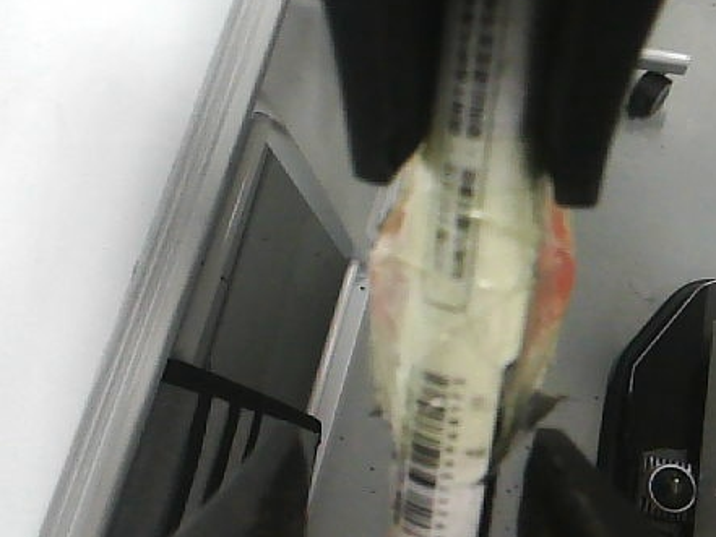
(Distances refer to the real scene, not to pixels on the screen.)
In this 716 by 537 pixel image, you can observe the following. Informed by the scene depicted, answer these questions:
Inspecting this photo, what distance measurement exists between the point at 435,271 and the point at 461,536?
0.109ft

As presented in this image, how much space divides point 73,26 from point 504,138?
0.749 feet

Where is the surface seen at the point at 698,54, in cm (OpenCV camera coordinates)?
(51.0, -32.1, 116.8)

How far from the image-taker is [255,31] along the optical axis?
1.030 feet

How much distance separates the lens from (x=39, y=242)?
0.265 metres

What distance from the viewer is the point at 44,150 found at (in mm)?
266

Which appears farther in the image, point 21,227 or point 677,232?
point 677,232

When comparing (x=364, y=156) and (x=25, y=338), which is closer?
(x=364, y=156)

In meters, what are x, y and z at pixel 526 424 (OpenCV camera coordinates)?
(0.023, 0.021, 0.107)

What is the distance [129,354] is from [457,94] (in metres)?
0.221

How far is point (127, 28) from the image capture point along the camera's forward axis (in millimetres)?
284

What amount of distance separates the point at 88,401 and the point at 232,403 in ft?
0.611

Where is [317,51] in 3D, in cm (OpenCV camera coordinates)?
(-2.5, -13.3, 49.2)

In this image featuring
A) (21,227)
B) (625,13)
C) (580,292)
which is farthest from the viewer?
(580,292)

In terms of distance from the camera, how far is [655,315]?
1.007m

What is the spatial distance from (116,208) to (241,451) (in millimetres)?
235

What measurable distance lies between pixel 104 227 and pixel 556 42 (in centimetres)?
22.7

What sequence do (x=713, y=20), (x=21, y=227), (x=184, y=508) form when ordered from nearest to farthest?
(x=21, y=227) → (x=184, y=508) → (x=713, y=20)

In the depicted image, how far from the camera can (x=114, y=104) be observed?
281 millimetres

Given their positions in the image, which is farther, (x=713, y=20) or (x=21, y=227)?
(x=713, y=20)

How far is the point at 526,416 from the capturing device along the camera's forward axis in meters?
0.105

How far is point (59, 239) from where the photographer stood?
26.8 centimetres

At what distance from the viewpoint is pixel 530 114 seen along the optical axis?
0.082 metres
